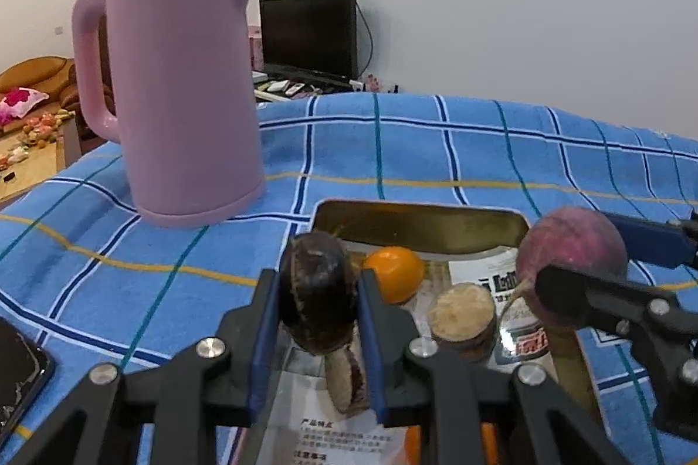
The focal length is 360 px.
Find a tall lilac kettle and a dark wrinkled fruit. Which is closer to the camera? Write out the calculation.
Tall lilac kettle: pixel (186, 126), depth ≈ 26.7 cm
Dark wrinkled fruit: pixel (316, 274), depth ≈ 10.6 cm
Compare the depths: 10.6 < 26.7
Closer: dark wrinkled fruit
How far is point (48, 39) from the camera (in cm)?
280.8
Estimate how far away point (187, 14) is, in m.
0.228
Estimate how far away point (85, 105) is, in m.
0.304
